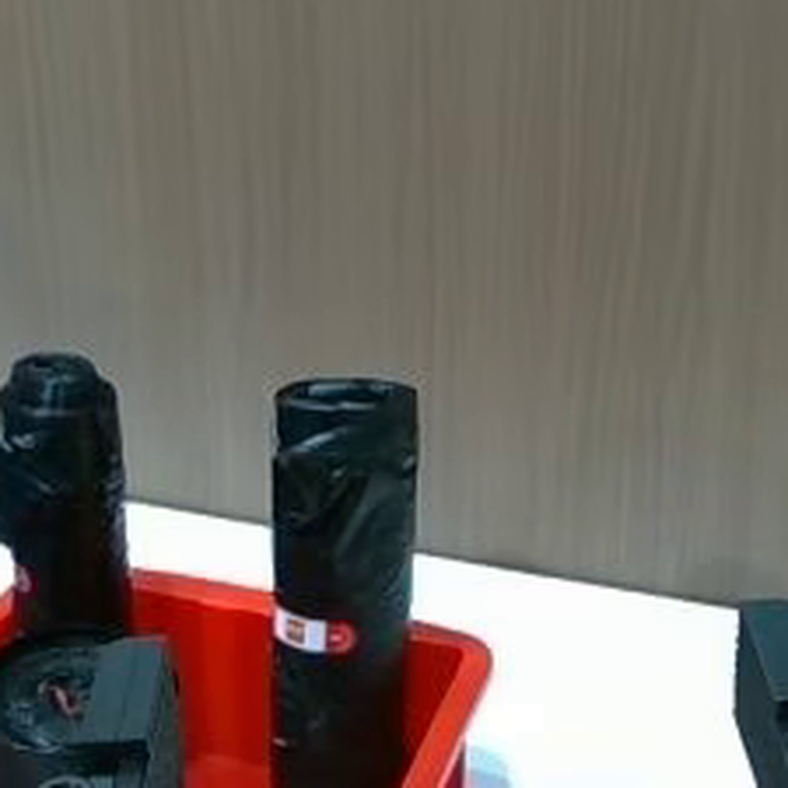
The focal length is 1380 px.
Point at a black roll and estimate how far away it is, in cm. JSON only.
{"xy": [341, 429], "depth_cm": 42.0}
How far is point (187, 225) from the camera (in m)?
0.649
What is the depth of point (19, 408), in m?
0.453
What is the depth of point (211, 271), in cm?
65.2
